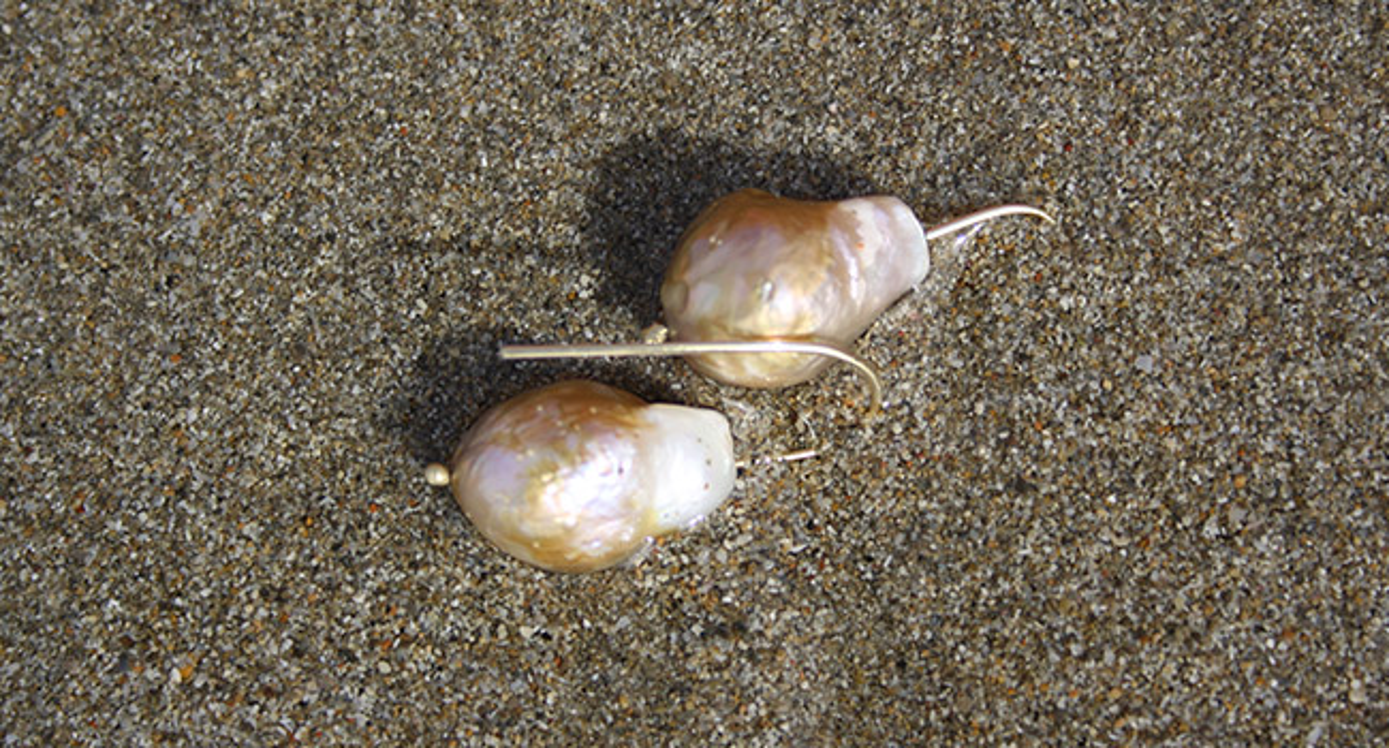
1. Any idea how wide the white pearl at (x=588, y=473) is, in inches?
0.5 inches.
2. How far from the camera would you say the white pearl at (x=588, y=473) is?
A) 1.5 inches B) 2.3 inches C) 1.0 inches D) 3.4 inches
D
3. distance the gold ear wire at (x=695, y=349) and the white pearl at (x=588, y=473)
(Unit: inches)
0.4 inches.
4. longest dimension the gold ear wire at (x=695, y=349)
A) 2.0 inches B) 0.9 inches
B
